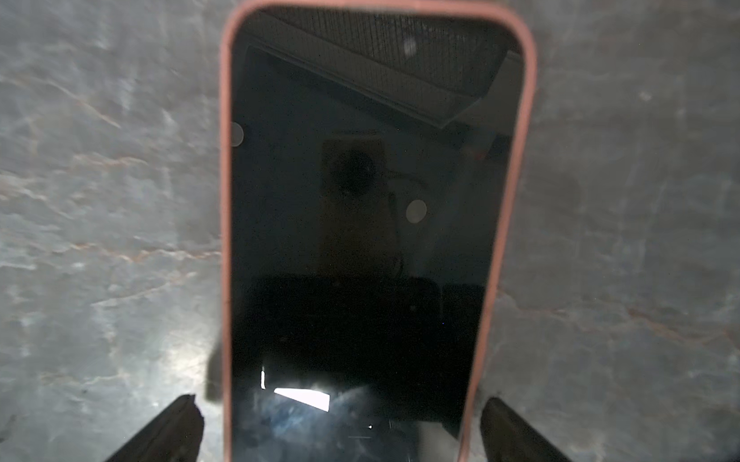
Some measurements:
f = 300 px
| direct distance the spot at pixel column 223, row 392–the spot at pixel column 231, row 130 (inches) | 3.1 |
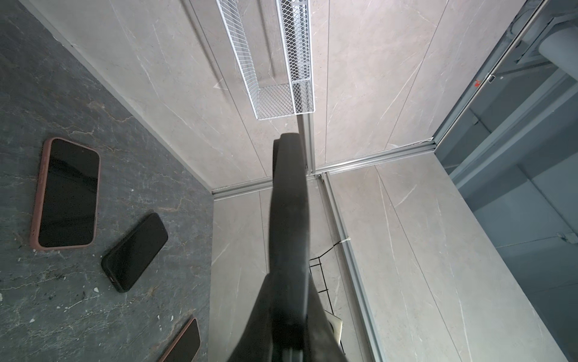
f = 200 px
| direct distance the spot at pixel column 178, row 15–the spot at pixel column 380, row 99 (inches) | 21.5 |
